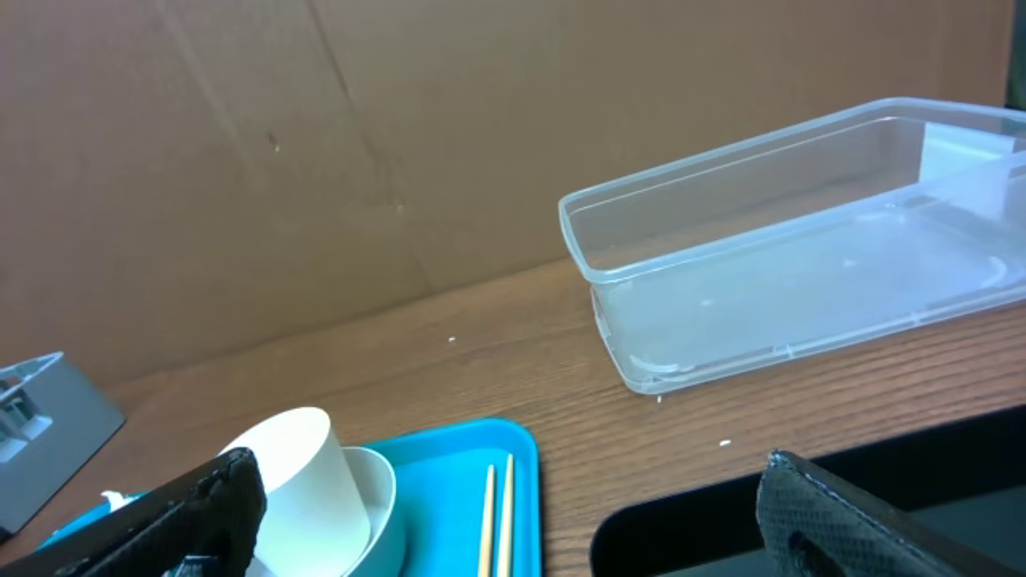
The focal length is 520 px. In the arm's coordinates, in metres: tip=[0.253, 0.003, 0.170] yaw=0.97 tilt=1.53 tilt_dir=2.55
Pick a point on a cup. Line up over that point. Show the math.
Cup: at (315, 526)
Where the gripper would land: below the image
Error right in the image ≈ -0.150 m
Error up in the image ≈ 0.122 m
Image right, in the arm's axes = (cos(yaw), sin(yaw)) = (cos(0.97), sin(0.97)) = (0.565, 0.825)
Image up, in the arm's axes = (-sin(yaw), cos(yaw)) = (-0.825, 0.565)
Move = error right × image right + error up × image up = -0.150 × (0.565, 0.825) + 0.122 × (-0.825, 0.565) = (-0.185, -0.055) m
Goal = tip + move = (0.253, 0.003) + (-0.185, -0.055) = (0.068, -0.052) m
Distance to move = √((-0.185)² + (-0.055)²) = 0.193 m
Lined up before moving (within 0.02 m)? 0.193 ≥ 0.02, so no
